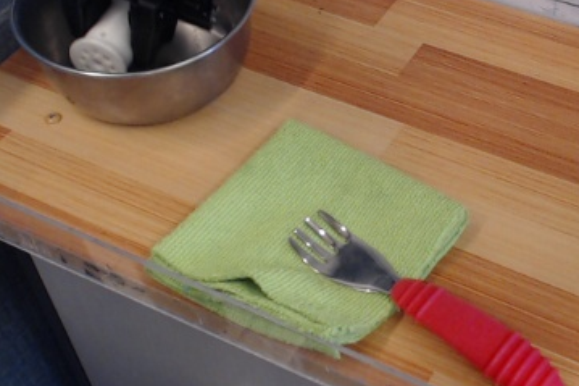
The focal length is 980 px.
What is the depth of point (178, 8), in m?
0.485
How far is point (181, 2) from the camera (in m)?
0.487
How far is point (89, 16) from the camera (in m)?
0.512
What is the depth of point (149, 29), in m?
0.489
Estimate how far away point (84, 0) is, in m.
0.499
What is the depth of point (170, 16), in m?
0.492
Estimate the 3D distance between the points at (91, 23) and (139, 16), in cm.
4.9
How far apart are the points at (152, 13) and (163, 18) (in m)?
0.007
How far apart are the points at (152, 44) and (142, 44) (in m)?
0.006
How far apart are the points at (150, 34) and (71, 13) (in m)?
0.045
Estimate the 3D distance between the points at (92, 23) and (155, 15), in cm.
6.0
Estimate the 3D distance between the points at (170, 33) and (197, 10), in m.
0.045
